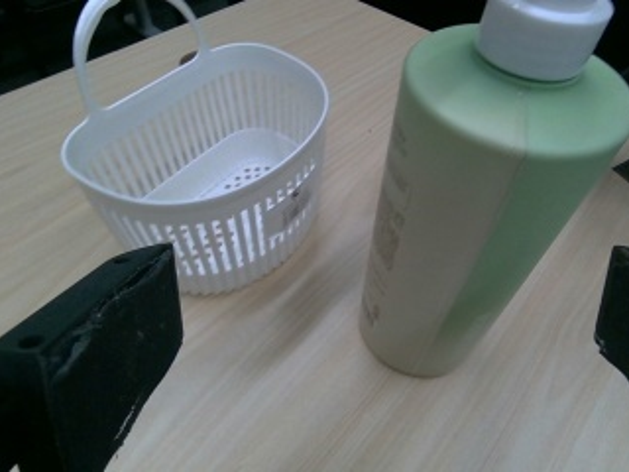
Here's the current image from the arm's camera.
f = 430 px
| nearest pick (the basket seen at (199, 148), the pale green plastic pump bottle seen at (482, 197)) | the pale green plastic pump bottle |
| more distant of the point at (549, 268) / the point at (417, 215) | the point at (549, 268) |
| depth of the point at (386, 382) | 25.8 cm |
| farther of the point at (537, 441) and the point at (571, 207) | the point at (537, 441) |
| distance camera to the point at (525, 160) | 12.1 cm |
